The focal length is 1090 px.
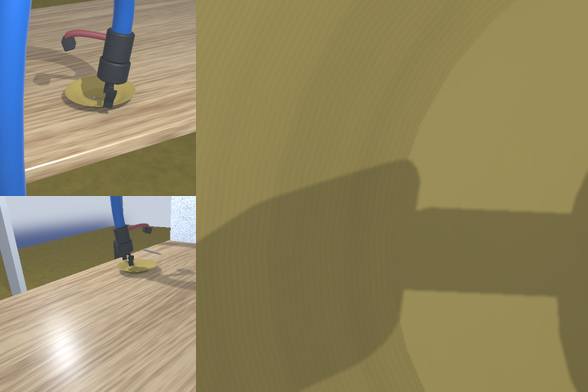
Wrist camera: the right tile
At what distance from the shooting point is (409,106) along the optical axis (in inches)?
5.08

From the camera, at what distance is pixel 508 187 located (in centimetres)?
13.3

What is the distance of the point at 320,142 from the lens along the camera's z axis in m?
0.13

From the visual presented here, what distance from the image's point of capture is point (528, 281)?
0.449 feet

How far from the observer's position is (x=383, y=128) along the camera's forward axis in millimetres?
129

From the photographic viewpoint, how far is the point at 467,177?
0.13 metres
